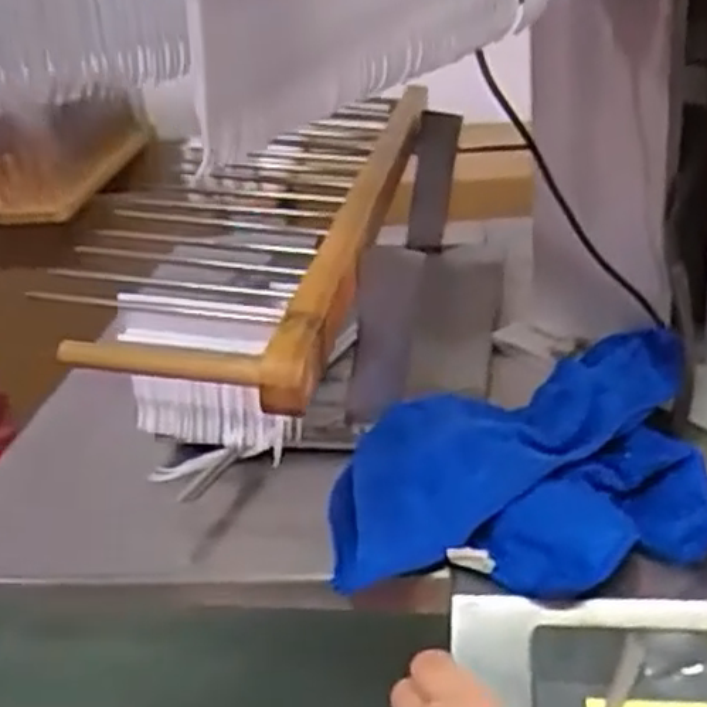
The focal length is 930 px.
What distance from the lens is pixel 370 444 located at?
52.2 centimetres

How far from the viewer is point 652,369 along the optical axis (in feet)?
1.707

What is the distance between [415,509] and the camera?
0.471m

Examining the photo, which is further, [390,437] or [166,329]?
[390,437]

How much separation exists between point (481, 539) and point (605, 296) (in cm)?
20.8

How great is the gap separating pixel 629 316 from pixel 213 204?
725 millimetres

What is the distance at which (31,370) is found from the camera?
1.899 m

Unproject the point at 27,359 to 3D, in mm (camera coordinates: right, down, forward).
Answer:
(-645, 10, 1874)

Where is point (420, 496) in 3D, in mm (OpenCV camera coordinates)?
(34, 73, 477)

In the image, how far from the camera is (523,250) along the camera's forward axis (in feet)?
2.530

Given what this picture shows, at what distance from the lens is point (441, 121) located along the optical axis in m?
0.733

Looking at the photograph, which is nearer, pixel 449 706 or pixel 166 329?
pixel 449 706

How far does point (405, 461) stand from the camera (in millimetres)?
497

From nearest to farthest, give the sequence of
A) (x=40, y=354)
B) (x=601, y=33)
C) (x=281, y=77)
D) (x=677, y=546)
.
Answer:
1. (x=281, y=77)
2. (x=677, y=546)
3. (x=601, y=33)
4. (x=40, y=354)

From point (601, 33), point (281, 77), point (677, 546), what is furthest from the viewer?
point (601, 33)

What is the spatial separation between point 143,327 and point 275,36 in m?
0.248

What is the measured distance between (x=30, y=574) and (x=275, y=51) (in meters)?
0.367

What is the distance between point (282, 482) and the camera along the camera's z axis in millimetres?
550

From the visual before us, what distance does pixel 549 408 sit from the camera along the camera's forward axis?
51.6 centimetres

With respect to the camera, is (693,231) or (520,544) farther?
(693,231)

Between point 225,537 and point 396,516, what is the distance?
0.097 metres

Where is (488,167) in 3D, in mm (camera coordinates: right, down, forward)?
(211, -291, 1443)

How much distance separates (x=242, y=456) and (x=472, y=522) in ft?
0.515
